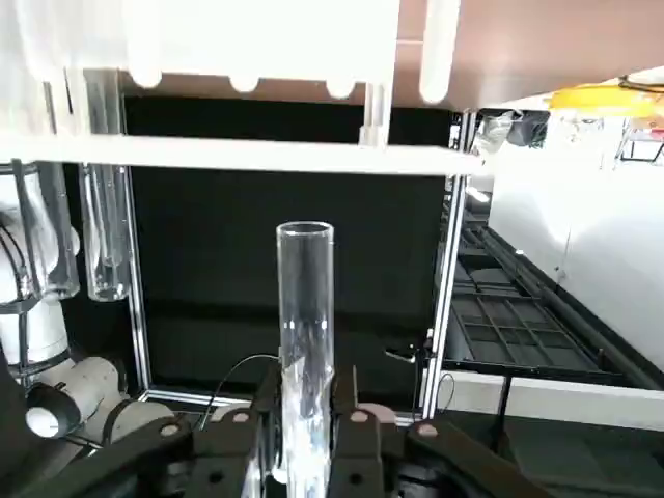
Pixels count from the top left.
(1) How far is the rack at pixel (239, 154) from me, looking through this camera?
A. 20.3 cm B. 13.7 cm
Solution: B.
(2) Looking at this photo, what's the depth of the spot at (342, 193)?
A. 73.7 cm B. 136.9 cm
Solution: B.
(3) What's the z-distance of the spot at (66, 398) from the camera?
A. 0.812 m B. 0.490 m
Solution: A.
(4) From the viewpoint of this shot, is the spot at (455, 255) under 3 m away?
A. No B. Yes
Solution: B.
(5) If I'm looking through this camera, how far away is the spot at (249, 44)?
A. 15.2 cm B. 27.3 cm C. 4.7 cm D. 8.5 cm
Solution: A.
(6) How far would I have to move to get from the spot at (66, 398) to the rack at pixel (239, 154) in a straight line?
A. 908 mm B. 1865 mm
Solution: A.
